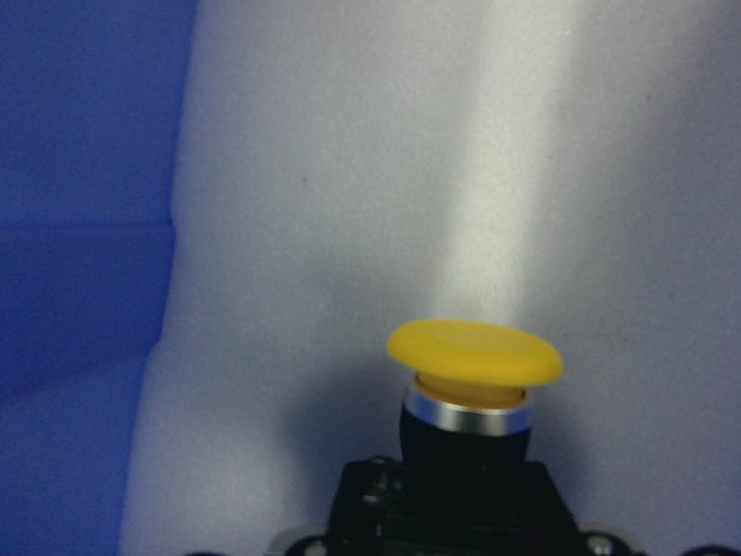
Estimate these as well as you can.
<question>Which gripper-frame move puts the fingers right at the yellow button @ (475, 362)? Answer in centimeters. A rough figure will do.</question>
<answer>Go 0 cm right, 4 cm up and 3 cm back.</answer>
